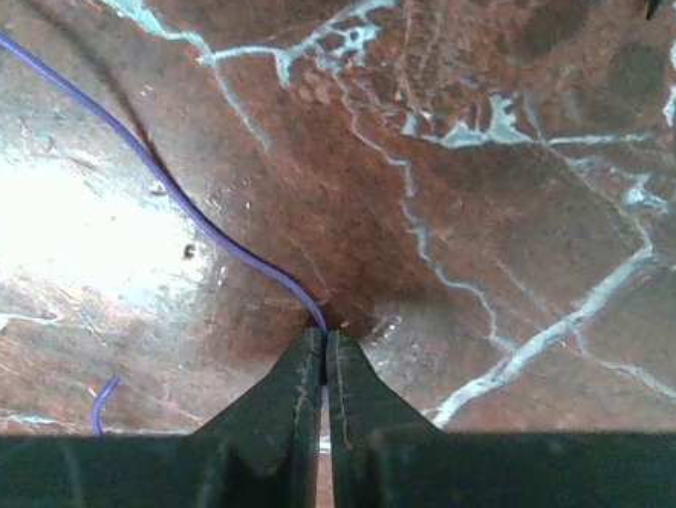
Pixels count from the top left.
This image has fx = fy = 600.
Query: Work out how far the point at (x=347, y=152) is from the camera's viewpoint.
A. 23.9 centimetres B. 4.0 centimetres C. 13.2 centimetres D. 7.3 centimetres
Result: C. 13.2 centimetres
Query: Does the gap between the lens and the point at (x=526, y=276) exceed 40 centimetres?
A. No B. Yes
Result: A. No
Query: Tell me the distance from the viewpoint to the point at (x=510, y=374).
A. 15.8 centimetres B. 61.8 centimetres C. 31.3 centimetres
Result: A. 15.8 centimetres
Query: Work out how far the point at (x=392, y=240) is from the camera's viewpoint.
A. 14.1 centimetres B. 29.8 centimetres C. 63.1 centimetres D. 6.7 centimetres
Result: A. 14.1 centimetres
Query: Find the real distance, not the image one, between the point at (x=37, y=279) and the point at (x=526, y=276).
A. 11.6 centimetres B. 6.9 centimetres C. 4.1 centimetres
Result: A. 11.6 centimetres
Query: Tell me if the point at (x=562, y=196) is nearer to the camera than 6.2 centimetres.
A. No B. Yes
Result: A. No
